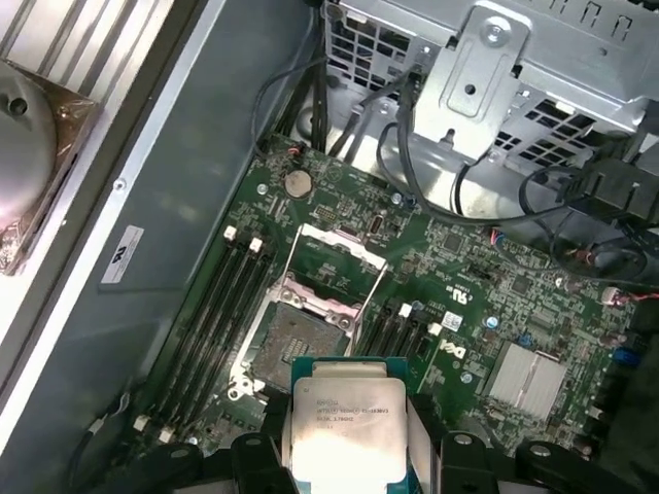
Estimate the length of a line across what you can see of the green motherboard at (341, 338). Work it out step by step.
True size: about 29.7 cm
Edges: (199, 274), (569, 443)
Apparent size = sqrt((569 - 199)^2 + (443 - 274)^2) = 407 px
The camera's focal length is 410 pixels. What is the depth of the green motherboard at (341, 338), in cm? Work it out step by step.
Distance from the camera = focal length * true size / apparent size = 410 * 29.7 / 407 = 29.9 cm
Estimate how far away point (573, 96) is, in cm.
22.9
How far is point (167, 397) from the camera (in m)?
0.30
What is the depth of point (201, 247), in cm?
29.6
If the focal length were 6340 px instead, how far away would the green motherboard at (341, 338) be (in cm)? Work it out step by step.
Distance from the camera = focal length * true size / apparent size = 6340 * 29.7 / 407 = 462.6 cm
